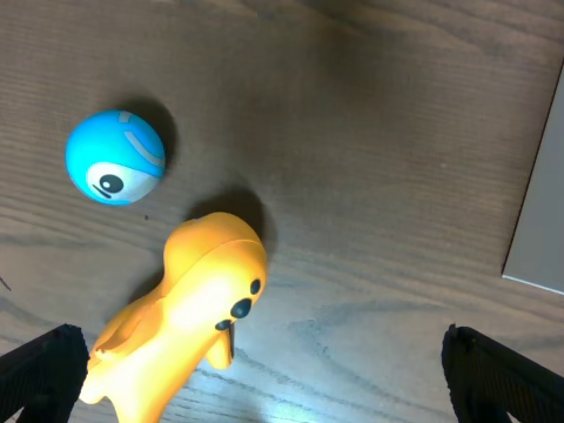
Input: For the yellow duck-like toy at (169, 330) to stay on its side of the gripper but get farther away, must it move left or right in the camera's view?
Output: left
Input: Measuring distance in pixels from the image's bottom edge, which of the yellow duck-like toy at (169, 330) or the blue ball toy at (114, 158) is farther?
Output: the blue ball toy
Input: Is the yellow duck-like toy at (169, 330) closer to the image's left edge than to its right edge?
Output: yes
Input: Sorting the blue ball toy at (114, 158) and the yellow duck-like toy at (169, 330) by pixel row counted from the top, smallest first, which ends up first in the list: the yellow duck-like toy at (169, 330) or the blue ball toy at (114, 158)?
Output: the blue ball toy
